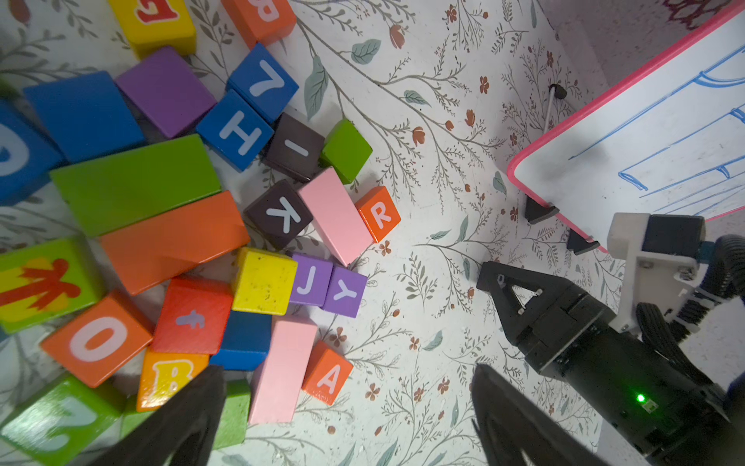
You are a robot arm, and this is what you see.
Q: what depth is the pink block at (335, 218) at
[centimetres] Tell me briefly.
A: From the viewpoint of this photo, the pink block at (335, 218) is 17.5 centimetres away.
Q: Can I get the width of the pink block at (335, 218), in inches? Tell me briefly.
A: The real width of the pink block at (335, 218) is roughly 1.2 inches.
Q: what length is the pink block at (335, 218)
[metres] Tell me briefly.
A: Lengthwise, the pink block at (335, 218) comes in at around 0.059 metres.
